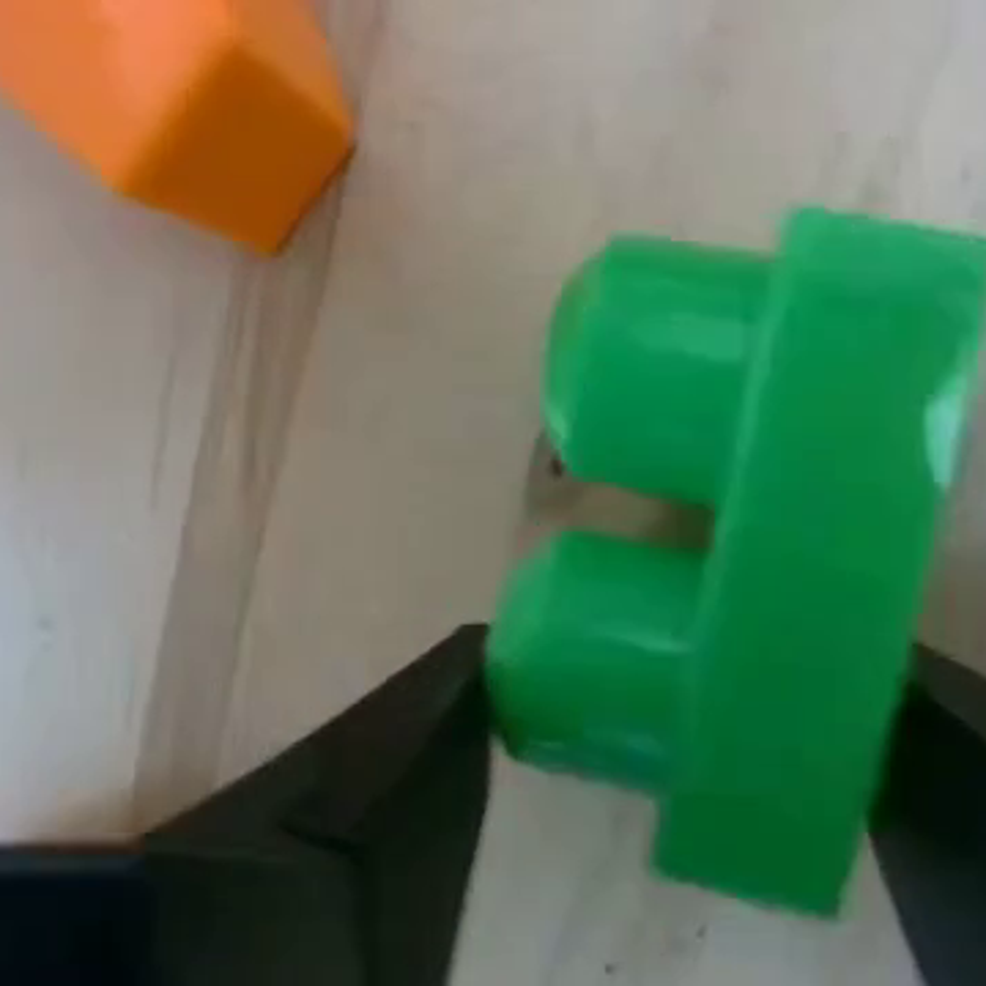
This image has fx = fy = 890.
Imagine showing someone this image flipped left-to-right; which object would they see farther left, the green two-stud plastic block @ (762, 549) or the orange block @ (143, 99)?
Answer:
The green two-stud plastic block.
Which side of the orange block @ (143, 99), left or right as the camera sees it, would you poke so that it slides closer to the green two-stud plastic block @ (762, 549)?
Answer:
Left.
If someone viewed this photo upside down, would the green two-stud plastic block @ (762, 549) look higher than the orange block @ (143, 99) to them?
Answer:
Yes.
